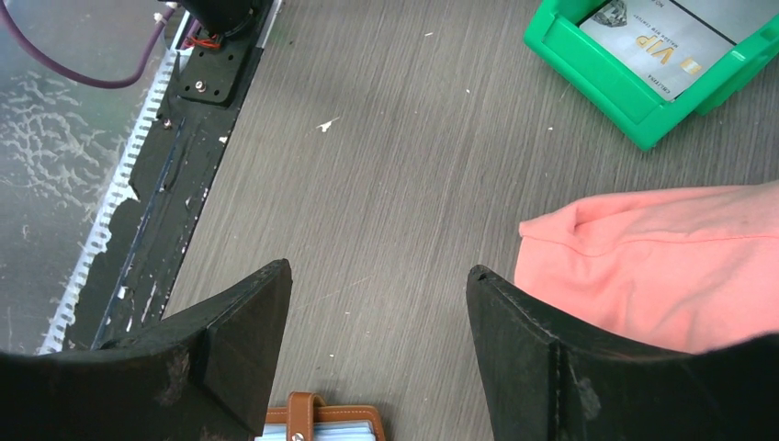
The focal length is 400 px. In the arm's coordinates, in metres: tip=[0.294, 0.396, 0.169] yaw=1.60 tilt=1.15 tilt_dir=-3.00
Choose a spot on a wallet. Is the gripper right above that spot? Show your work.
Wallet: pixel (304, 422)
Going straight down, the gripper lands at: (430, 303)
Error right in the picture ~ -0.086 m
Error up in the picture ~ -0.081 m
Picture right, in the arm's axes = (cos(yaw), sin(yaw)) = (cos(1.60), sin(1.60)) = (-0.029, 1.000)
Picture up, in the arm's axes = (-sin(yaw), cos(yaw)) = (-1.000, -0.029)
Move = error right * picture right + error up * picture up = -0.086 * (-0.029, 1.000) + (-0.081) * (-1.000, -0.029) = (0.083, -0.084) m
Target = tip + move = (0.294, 0.396) + (0.083, -0.084) = (0.377, 0.312) m
Length of the move = sqrt(0.083**2 + (-0.084)**2) = 0.118 m
Lined up (within 0.02 m)? 0.118 >= 0.02, so no
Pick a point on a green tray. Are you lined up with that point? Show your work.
Green tray: pixel (642, 114)
Going straight down, the gripper lands at: (430, 303)
Error right in the picture ~ 0.142 m
Error up in the picture ~ 0.109 m
Picture right, in the arm's axes = (cos(yaw), sin(yaw)) = (cos(1.60), sin(1.60)) = (-0.029, 1.000)
Picture up, in the arm's axes = (-sin(yaw), cos(yaw)) = (-1.000, -0.029)
Move = error right * picture right + error up * picture up = 0.142 * (-0.029, 1.000) + 0.109 * (-1.000, -0.029) = (-0.113, 0.139) m
Target = tip + move = (0.294, 0.396) + (-0.113, 0.139) = (0.181, 0.535) m
Length of the move = sqrt((-0.113)**2 + 0.139**2) = 0.179 m
Lined up (within 0.02 m)? 0.179 >= 0.02, so no
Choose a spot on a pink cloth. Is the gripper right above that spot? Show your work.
Pink cloth: pixel (653, 262)
Going straight down, the gripper lands at: (430, 303)
Error right in the picture ~ 0.132 m
Error up in the picture ~ 0.016 m
Picture right, in the arm's axes = (cos(yaw), sin(yaw)) = (cos(1.60), sin(1.60)) = (-0.029, 1.000)
Picture up, in the arm's axes = (-sin(yaw), cos(yaw)) = (-1.000, -0.029)
Move = error right * picture right + error up * picture up = 0.132 * (-0.029, 1.000) + 0.016 * (-1.000, -0.029) = (-0.020, 0.132) m
Target = tip + move = (0.294, 0.396) + (-0.020, 0.132) = (0.274, 0.528) m
Length of the move = sqrt((-0.020)**2 + 0.132**2) = 0.134 m
Lined up (within 0.02 m)? 0.134 >= 0.02, so no
